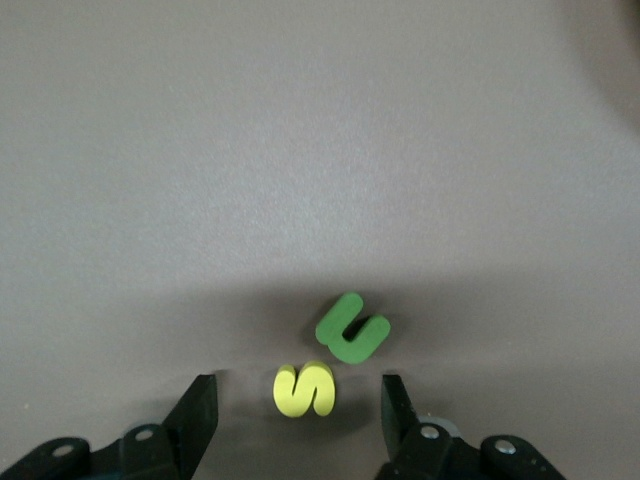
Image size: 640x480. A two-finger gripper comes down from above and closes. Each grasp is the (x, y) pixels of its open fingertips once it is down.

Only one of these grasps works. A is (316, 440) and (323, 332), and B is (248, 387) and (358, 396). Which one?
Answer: B

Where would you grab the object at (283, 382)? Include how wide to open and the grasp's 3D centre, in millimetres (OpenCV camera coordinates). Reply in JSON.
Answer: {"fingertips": [[219, 377], [388, 389]], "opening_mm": 69, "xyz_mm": [-8, 57, 159]}

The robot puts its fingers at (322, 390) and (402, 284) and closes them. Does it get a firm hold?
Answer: No

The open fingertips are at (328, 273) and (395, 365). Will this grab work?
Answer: Yes

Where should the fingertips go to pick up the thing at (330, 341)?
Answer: [[309, 290], [393, 366]]

